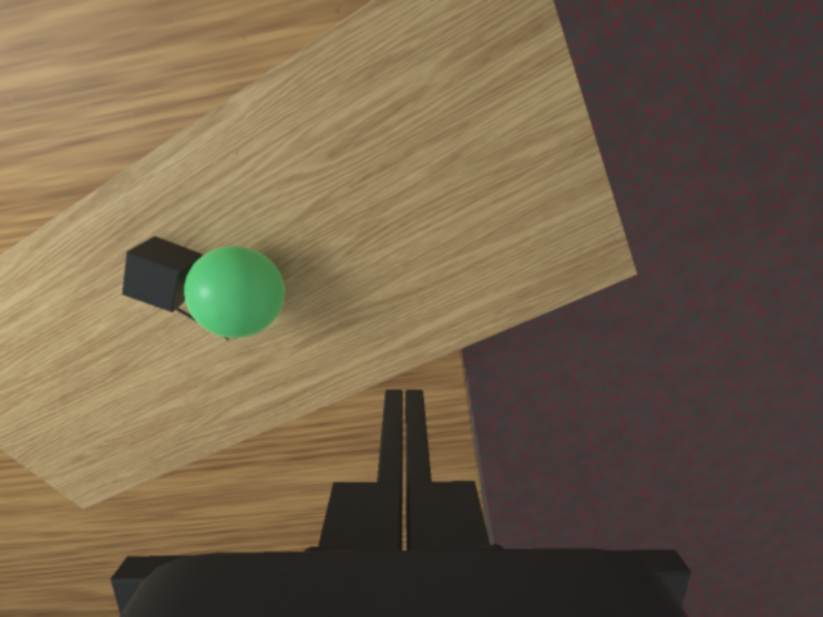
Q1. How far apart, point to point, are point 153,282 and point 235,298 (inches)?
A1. 2.9

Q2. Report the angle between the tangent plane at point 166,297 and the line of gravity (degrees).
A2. 88

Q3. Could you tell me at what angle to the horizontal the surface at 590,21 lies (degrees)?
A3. 0

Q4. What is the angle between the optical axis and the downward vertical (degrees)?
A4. 28

